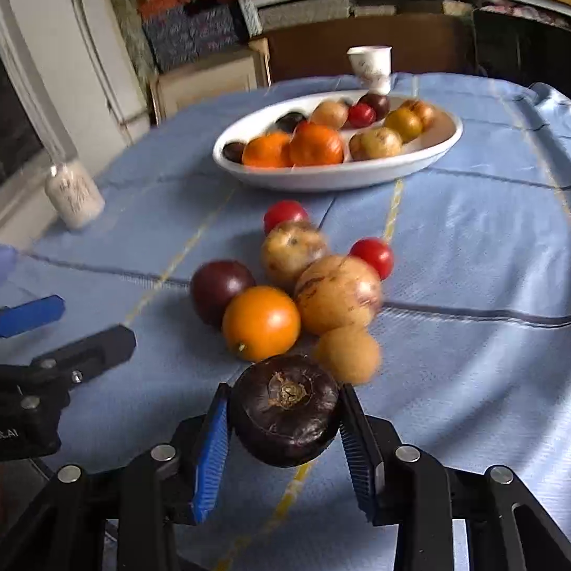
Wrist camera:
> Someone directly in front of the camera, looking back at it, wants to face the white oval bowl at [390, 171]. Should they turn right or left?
left
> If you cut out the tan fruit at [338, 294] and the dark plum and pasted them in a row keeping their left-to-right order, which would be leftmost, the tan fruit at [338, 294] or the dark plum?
the dark plum
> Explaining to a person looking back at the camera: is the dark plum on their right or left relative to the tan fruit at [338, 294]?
right
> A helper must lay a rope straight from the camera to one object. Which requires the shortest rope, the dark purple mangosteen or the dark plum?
the dark purple mangosteen
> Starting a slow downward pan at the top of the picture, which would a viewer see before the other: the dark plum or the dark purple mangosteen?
the dark plum
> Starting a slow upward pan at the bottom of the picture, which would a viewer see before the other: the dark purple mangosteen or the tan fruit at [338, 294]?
the dark purple mangosteen
